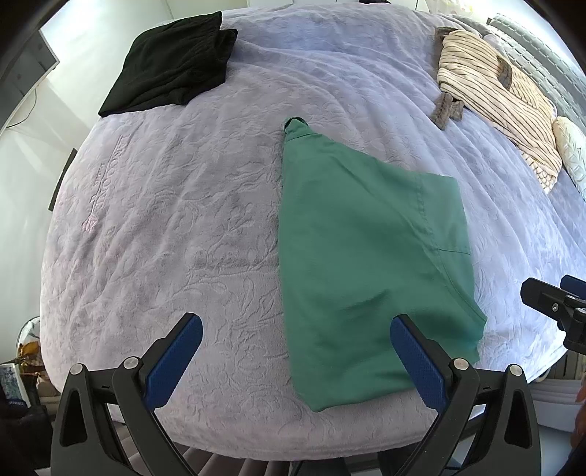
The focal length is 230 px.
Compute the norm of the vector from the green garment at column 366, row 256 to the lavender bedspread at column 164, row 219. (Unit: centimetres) 29.6 centimetres
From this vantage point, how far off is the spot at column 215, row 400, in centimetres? 22.6 centimetres
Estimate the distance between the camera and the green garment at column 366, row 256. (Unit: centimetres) 24.9 centimetres
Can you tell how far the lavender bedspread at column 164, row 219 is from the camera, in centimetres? 31.4 centimetres
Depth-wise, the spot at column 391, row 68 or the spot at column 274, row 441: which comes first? the spot at column 274, row 441
